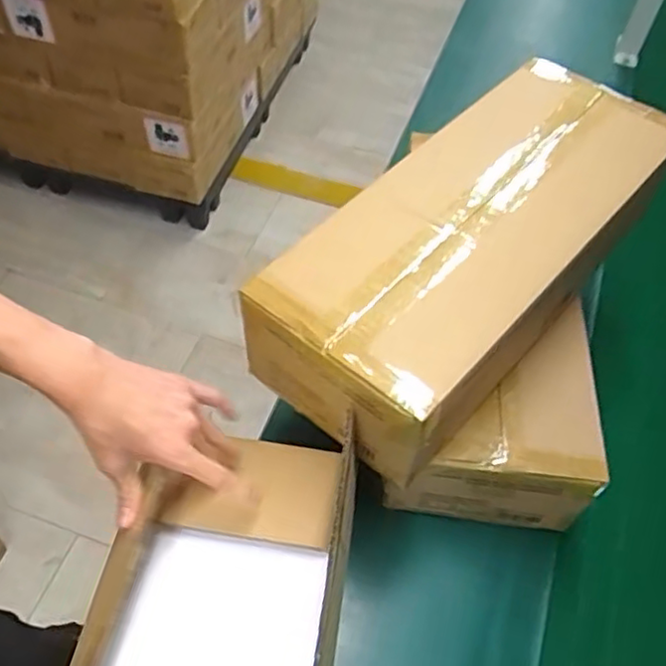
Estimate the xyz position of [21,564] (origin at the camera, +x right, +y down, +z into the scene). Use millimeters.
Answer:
(-645, 478, 1335)

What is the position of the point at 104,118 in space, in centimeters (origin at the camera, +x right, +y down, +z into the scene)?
(-56.6, -52.8, 165.5)

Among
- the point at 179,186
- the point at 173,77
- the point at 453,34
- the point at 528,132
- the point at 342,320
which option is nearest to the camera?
the point at 342,320

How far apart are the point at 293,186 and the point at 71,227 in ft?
2.177

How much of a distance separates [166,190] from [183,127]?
20.5 cm

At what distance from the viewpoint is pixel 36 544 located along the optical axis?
1.369 meters

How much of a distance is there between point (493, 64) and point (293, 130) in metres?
0.964

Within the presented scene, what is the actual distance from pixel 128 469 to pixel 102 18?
130.4 cm

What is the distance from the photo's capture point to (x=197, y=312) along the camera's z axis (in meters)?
1.792

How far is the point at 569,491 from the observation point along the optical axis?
24.59 inches

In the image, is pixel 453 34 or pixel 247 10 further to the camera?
pixel 247 10

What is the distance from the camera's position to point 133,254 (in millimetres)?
1879

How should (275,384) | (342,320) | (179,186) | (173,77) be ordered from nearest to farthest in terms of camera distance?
1. (342,320)
2. (275,384)
3. (173,77)
4. (179,186)

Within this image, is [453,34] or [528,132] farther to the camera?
[453,34]

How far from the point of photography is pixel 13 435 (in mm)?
1586

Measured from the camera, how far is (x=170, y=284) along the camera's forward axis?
6.043ft

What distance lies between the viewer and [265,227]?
193.1 cm

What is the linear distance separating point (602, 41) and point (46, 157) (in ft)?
4.431

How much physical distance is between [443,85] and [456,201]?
72.4 centimetres

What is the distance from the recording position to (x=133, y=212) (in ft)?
6.315

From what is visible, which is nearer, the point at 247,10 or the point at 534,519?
the point at 534,519

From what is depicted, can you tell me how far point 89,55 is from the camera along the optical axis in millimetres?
1558

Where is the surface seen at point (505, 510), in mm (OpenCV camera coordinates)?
(176, 182, 672)
